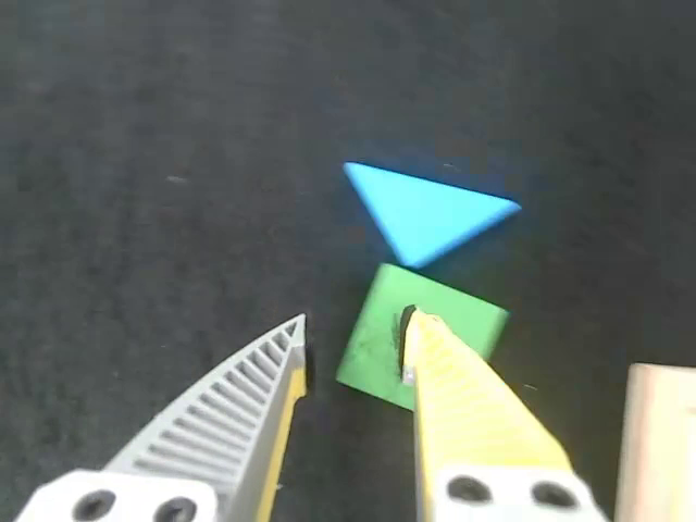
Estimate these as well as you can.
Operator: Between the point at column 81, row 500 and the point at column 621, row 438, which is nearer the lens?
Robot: Looks like the point at column 81, row 500.
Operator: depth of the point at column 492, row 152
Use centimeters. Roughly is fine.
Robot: Maybe 14 cm.
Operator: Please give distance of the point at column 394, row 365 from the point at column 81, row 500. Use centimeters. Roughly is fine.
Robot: ~9 cm
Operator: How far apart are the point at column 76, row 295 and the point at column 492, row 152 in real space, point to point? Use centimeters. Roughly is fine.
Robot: Straight line: 13 cm.
